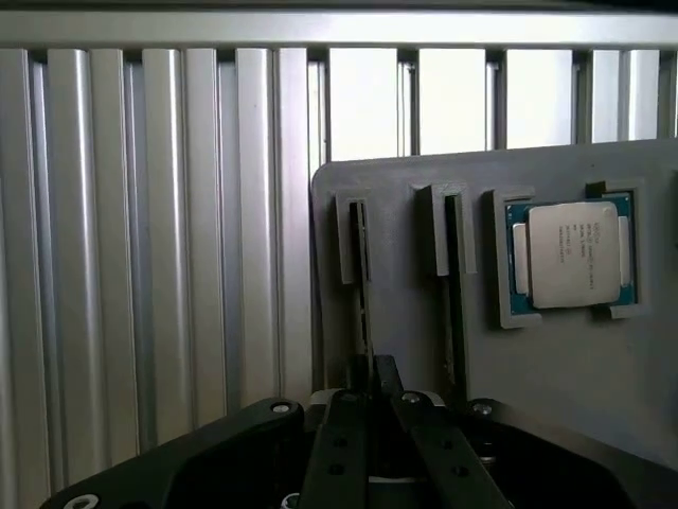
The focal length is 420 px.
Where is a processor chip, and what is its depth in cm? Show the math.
Location: (573, 238)
Edges: (573, 203), (578, 306)
Span in the image = sqrt((578 - 573)^2 + (306 - 203)^2) = 103 px
Physical span ≈ 4.2 cm
Depth = focal length * physical span / span in the image = 420 * 4.2 / 103 = 17.1 cm
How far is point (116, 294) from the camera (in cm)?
18.3
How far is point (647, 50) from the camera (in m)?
0.190
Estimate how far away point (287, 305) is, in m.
0.186
